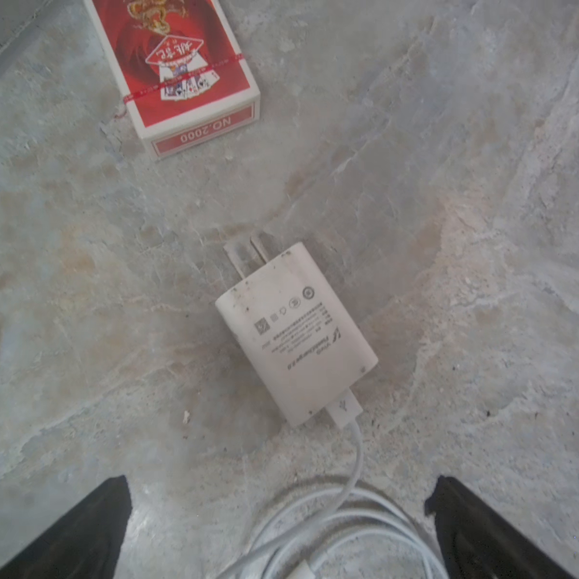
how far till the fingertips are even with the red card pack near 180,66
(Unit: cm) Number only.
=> 11.8
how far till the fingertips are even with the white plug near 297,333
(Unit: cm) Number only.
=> 5.1
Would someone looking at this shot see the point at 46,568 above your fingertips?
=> no
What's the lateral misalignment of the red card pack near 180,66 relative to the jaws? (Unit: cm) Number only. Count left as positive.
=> 4.8
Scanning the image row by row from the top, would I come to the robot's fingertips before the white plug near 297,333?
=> no
